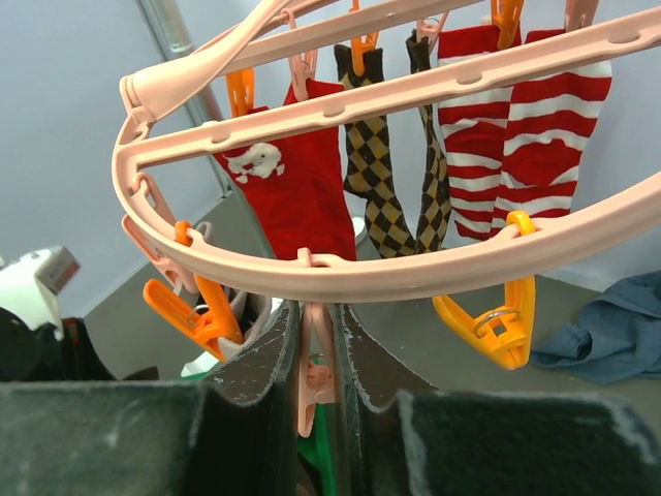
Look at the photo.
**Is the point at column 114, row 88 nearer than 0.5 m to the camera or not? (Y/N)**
N

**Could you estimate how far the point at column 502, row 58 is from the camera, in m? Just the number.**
0.166

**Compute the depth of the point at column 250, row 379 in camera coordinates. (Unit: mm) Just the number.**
77

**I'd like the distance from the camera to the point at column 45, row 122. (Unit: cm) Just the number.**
63.1

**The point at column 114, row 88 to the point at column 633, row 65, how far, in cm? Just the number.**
74.8

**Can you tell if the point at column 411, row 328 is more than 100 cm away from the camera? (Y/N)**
N

